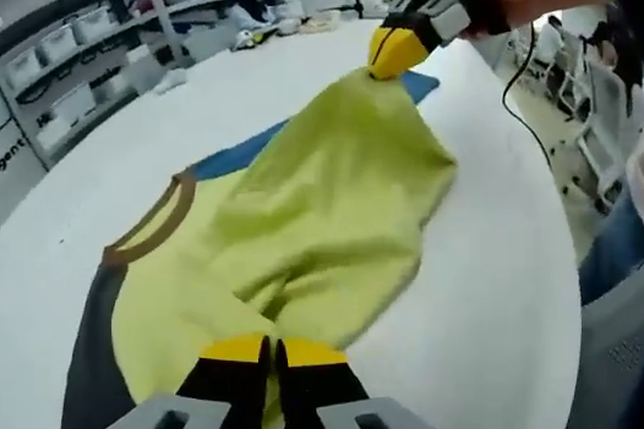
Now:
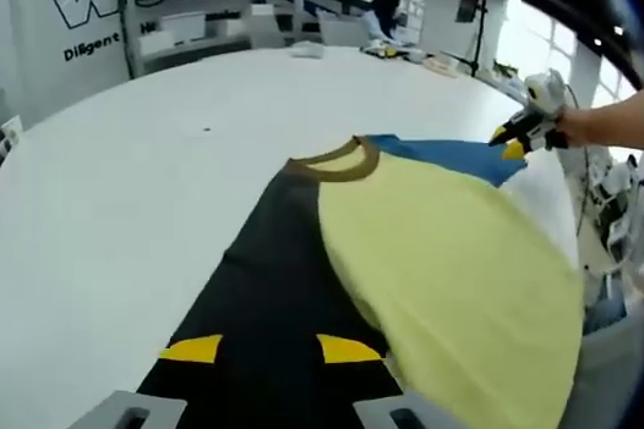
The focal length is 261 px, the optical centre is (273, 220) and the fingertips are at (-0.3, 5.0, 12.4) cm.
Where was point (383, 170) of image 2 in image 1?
[196, 207]
